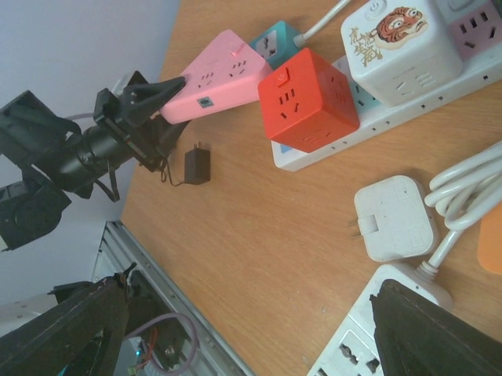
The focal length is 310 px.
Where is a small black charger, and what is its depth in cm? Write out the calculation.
Pixel: (197, 166)
Opposite edges: (196, 184), (198, 147)
Apparent size = sqrt((198 - 196)^2 + (184 - 147)^2) = 37 px
Real size ≈ 5.6 cm
Depth = focal length * real size / apparent size = 310 * 5.6 / 37 = 46.9 cm
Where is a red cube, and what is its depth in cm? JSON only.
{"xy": [310, 103], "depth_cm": 23.4}
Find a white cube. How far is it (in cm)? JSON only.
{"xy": [396, 40], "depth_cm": 19.0}
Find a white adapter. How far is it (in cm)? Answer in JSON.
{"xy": [392, 215], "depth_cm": 24.7}
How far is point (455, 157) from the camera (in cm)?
23.5
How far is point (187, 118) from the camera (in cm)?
36.3
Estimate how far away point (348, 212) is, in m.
0.293
